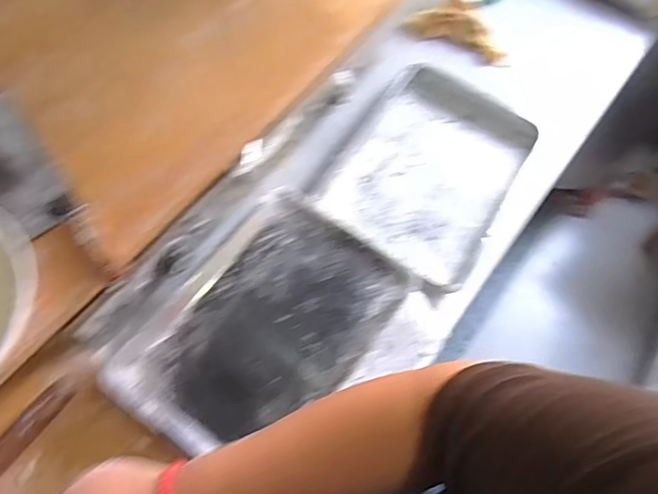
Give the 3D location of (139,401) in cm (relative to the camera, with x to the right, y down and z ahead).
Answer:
(-22.1, 18.0, 57.7)

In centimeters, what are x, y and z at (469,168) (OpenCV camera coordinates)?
(24.1, -13.4, 85.8)

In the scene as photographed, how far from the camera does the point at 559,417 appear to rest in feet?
0.833

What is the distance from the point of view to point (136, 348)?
23.94 inches

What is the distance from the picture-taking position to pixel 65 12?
692 millimetres

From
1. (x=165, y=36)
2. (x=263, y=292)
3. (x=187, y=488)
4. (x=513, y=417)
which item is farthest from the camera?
(x=165, y=36)

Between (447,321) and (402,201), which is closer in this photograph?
(447,321)

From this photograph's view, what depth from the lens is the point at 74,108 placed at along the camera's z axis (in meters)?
0.645

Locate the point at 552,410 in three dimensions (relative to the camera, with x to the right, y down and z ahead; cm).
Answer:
(11.8, 8.6, 26.0)

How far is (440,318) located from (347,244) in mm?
181

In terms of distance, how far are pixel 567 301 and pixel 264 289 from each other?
1.327m

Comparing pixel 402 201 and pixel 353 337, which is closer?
pixel 353 337

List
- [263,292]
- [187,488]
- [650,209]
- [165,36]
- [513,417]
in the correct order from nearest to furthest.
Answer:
[513,417] → [187,488] → [263,292] → [165,36] → [650,209]

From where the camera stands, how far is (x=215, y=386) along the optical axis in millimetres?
593

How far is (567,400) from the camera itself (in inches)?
10.16

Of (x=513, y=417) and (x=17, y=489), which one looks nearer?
(x=513, y=417)

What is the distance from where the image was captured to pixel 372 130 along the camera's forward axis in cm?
89.5

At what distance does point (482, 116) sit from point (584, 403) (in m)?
0.739

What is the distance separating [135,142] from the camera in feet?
2.028

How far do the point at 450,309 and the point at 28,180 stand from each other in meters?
0.579

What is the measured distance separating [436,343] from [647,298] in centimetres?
124.3

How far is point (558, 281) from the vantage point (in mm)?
1652

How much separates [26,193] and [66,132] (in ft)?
0.321
